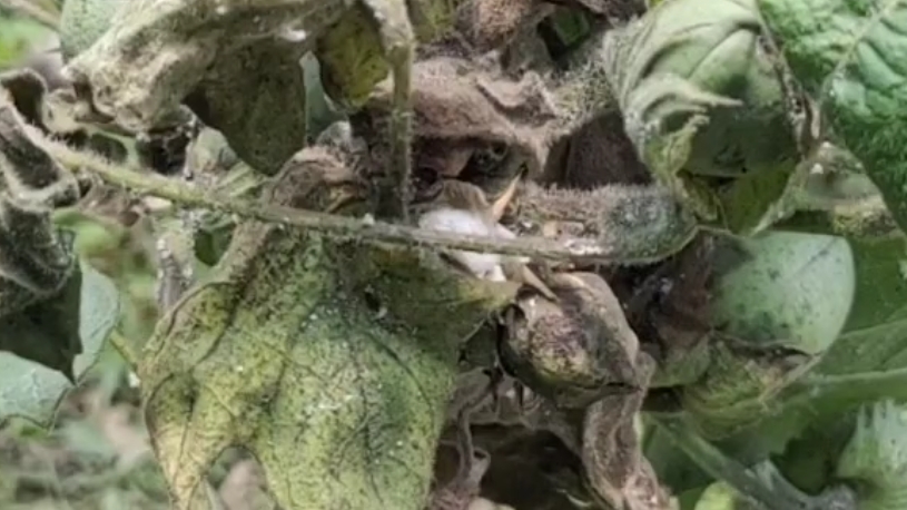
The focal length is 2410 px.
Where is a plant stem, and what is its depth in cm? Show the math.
Location: (353, 224)
Opposite edges: (53, 157), (663, 260)
Size in the image = √((663 − 53)² + (260 − 157)²) = 619 px
Actual size ≈ 9.9 cm
Depth = focal length × actual size ÷ size in the image = 2410 × 9.9 ÷ 619 = 38.5 cm
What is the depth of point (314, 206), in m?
0.39
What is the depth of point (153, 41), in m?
0.35
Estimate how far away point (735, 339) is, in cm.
44.2
